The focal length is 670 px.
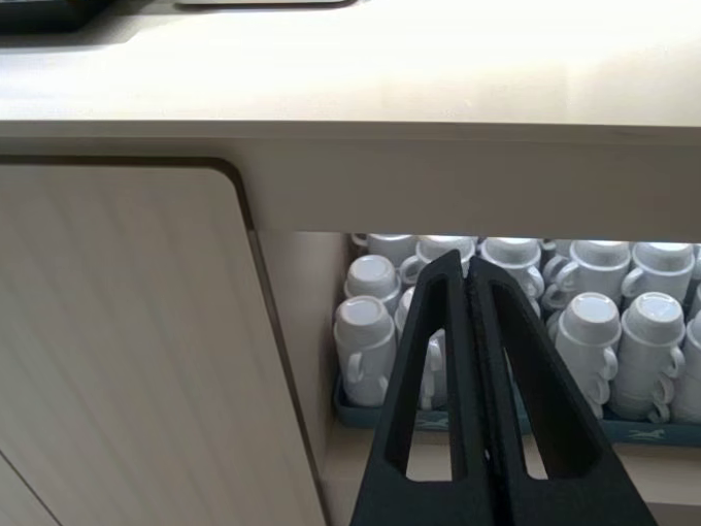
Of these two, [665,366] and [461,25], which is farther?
[665,366]

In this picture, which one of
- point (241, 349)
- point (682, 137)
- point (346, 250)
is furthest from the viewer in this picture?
point (346, 250)

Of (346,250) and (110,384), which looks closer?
(110,384)

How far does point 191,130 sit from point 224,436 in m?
0.38

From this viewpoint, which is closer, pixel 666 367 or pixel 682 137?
pixel 682 137

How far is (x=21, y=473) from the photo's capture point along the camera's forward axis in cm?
89.9

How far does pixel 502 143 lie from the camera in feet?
1.54

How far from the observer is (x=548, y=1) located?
0.63m

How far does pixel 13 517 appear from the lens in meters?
0.99

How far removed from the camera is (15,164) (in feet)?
1.81

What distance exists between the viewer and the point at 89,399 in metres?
0.75

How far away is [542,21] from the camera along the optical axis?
59.3 cm

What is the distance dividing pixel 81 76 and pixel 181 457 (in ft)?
1.44

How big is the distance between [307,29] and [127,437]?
496mm

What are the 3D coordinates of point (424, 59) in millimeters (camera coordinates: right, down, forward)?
(61, -164, 550)

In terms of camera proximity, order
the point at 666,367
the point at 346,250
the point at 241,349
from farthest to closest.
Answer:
the point at 346,250 → the point at 666,367 → the point at 241,349

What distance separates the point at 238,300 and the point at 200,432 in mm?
228

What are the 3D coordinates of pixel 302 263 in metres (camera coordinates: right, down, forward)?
(-0.048, 0.001, 0.714)

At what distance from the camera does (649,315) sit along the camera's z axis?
0.74m

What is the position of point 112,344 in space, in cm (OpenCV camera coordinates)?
(-23.2, 8.2, 67.9)

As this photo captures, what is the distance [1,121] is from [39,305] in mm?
196

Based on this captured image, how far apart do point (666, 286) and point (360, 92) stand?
0.47 metres

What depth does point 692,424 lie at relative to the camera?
77.7 cm
